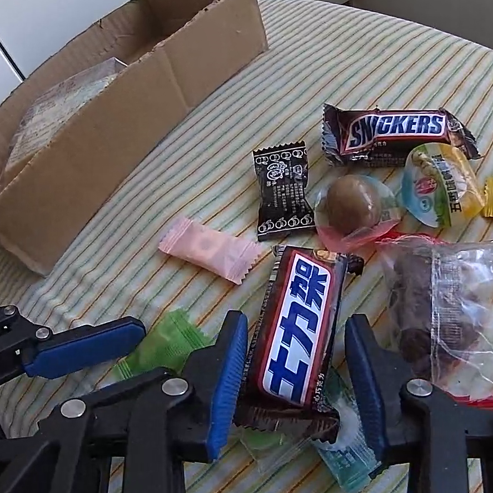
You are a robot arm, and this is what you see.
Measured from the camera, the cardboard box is 18 cm away.
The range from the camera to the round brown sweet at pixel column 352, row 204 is 15 cm.
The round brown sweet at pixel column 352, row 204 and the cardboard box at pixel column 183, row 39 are 15 cm apart.
